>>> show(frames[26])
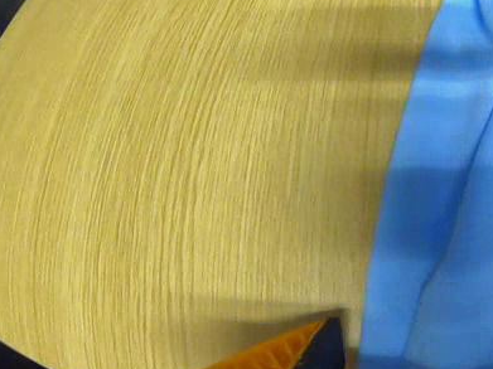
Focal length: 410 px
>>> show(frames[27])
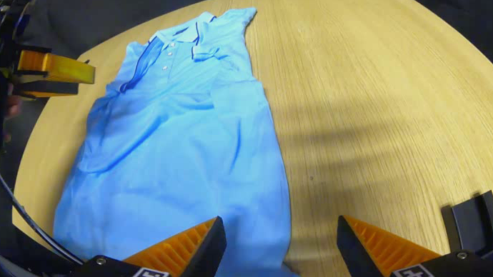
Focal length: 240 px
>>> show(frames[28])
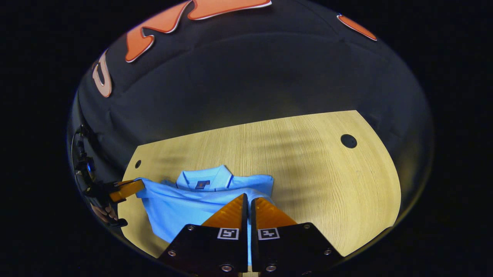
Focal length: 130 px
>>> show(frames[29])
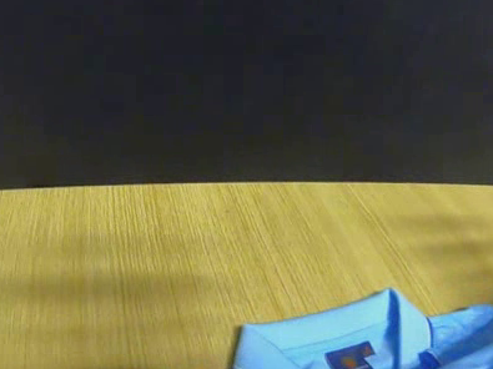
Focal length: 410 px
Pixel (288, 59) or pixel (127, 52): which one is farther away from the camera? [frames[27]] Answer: pixel (127, 52)
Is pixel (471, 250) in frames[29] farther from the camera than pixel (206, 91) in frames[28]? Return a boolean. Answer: true
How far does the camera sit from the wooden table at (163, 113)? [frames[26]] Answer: 232 mm
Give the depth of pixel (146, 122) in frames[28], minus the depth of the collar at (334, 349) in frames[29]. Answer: 88 mm
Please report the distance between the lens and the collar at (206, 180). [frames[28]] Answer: 286 mm
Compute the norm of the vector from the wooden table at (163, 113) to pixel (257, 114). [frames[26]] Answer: 62 mm
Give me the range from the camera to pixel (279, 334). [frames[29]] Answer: 268 mm
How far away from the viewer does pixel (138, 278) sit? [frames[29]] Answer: 294 mm
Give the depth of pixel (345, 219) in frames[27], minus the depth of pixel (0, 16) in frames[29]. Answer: -85 mm
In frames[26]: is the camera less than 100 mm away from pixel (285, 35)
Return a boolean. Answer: false
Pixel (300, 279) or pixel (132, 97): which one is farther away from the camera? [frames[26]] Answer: pixel (132, 97)
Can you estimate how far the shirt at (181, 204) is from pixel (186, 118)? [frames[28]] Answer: 287 mm
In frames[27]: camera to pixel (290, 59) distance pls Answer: 292 mm
